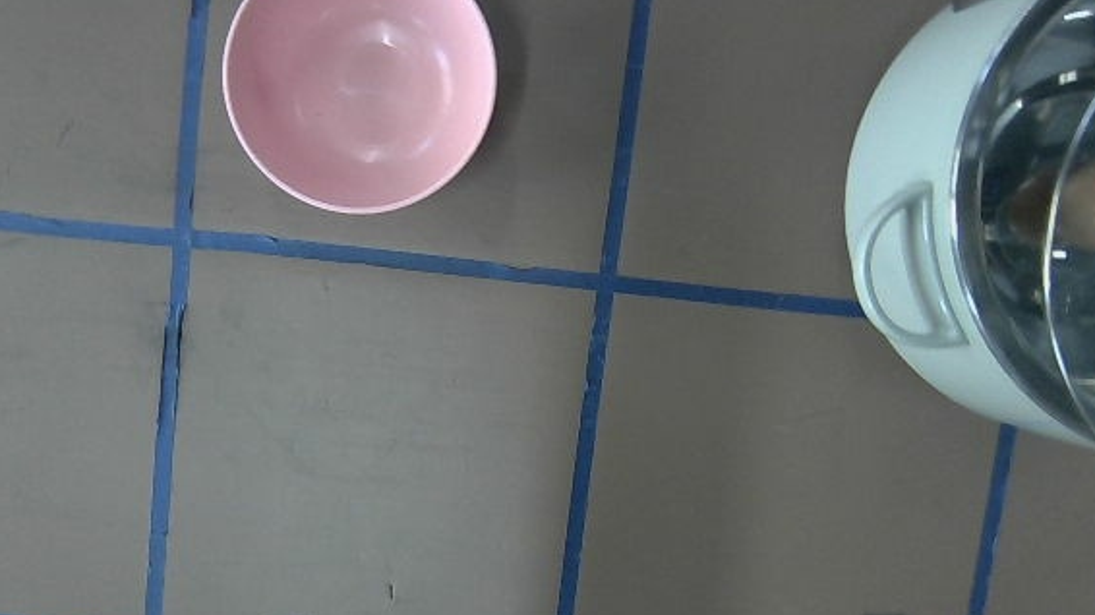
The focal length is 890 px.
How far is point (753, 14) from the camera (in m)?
0.49
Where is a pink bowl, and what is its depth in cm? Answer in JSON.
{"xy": [360, 60], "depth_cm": 48.6}
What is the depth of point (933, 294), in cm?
39.0
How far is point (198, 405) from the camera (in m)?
0.52
